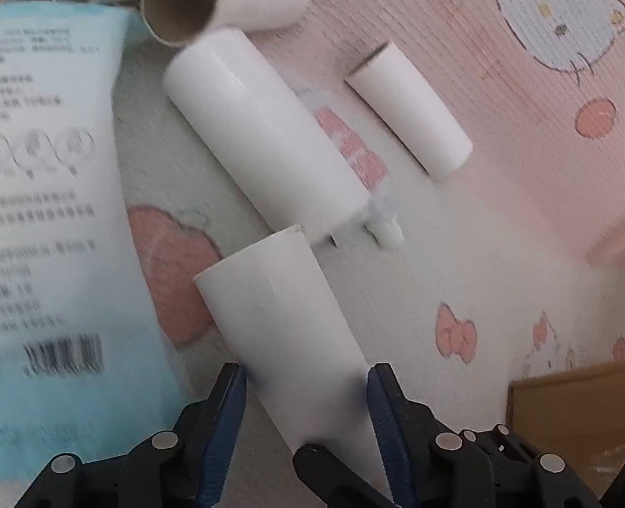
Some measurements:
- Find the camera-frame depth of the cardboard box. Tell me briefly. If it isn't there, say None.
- Roughly 7.0 inches from the viewpoint.
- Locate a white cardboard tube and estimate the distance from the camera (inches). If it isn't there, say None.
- (288, 329), 4.3 inches
